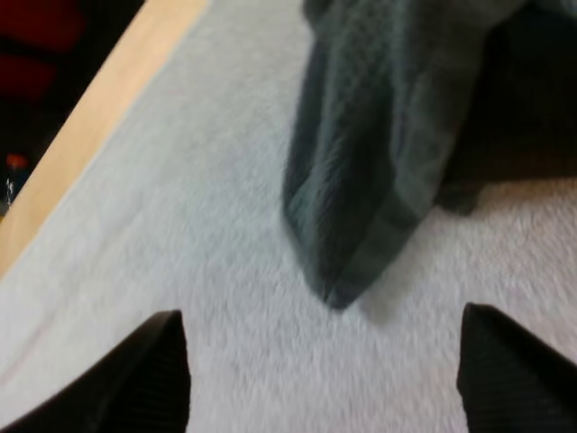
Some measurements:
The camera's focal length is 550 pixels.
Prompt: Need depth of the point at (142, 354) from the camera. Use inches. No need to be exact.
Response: 4

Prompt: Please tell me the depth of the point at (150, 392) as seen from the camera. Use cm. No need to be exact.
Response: 10

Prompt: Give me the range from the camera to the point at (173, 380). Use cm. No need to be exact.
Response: 11

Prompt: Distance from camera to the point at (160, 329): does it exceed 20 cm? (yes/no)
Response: no

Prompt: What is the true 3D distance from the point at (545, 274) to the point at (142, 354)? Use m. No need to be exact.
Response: 0.13

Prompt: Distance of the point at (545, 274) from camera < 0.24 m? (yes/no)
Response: yes

